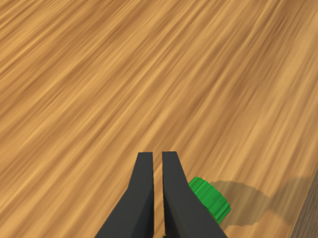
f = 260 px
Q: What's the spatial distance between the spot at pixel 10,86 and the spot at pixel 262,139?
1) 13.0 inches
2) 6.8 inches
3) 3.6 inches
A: 2)
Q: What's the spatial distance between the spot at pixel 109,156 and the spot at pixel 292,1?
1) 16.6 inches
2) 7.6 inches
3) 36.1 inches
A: 2)
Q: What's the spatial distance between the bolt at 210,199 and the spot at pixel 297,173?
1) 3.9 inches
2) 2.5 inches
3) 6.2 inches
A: 2)
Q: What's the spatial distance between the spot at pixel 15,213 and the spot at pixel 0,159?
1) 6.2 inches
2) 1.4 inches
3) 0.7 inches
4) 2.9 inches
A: 2)
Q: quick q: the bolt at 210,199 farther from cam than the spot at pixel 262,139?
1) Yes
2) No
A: 2)
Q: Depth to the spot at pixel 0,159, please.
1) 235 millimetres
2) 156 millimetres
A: 2)
